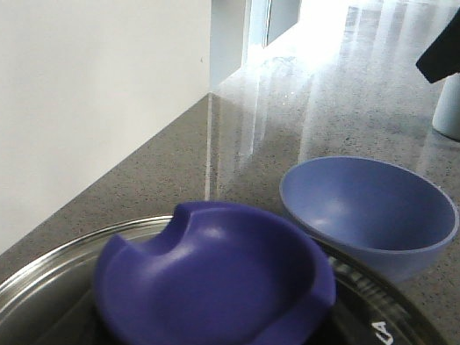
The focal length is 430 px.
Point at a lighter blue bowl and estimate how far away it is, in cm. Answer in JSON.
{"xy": [375, 210], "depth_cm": 44.6}
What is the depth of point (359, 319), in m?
0.095
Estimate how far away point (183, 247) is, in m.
0.131
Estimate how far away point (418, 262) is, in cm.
33.7
